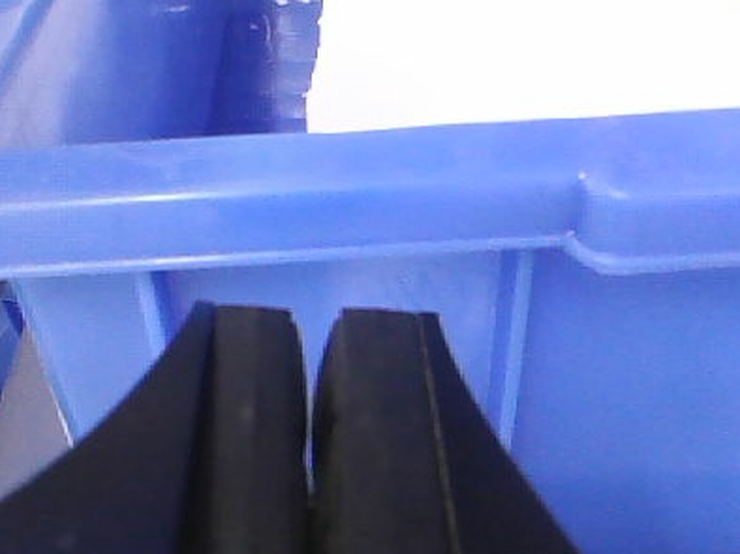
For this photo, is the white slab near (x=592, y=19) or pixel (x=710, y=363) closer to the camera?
pixel (x=710, y=363)
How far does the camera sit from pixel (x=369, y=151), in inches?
6.0 inches
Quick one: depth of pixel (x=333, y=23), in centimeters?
38.0 centimeters
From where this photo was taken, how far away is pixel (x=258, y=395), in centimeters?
9.8 centimeters
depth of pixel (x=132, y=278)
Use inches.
6.6 inches
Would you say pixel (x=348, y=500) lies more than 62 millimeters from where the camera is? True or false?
true
